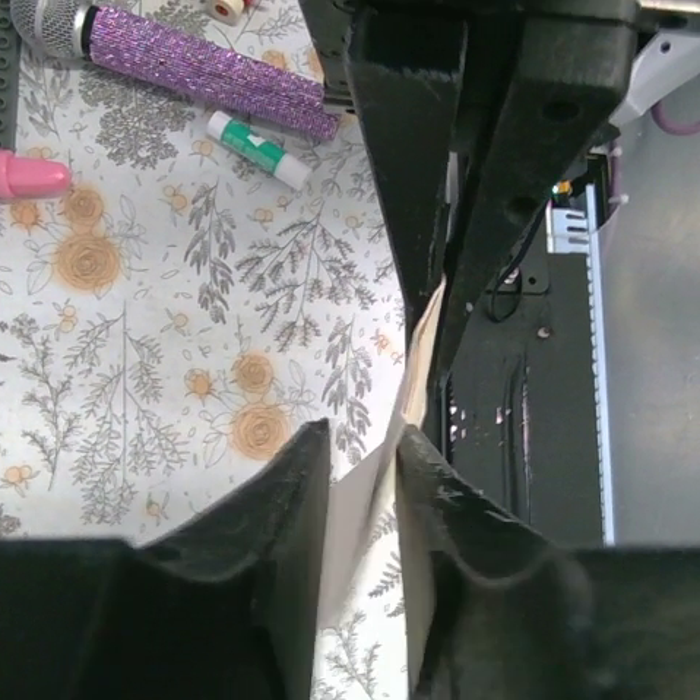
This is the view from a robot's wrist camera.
Prompt: What's the horizontal offset of the floral cloth at column 41, row 364 from the tool tip in this view?
1) 223 mm to the left
2) 223 mm to the right
Response: 1

Prompt: what's the forward distance to the floral cloth at column 41, row 364 from the fingertips along the tool axis
1) 189 mm
2) 51 mm
3) 122 mm
4) 78 mm
Response: 1

